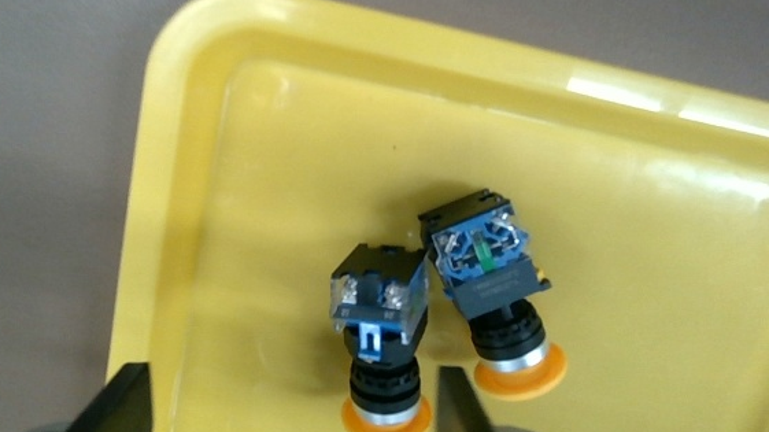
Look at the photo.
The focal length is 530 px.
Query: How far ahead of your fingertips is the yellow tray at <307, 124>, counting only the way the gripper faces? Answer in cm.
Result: 6.4 cm
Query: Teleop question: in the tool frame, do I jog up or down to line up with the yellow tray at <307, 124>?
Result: up
